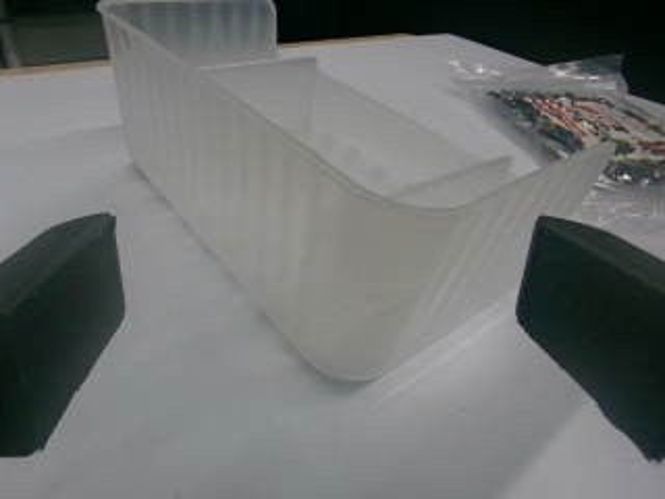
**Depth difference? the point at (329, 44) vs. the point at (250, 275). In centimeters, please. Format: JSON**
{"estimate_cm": 37.6}

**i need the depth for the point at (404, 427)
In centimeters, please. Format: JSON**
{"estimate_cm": 16.8}

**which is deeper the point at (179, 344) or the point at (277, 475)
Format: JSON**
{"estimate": "point at (179, 344)"}

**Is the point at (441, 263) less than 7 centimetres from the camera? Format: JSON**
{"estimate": false}

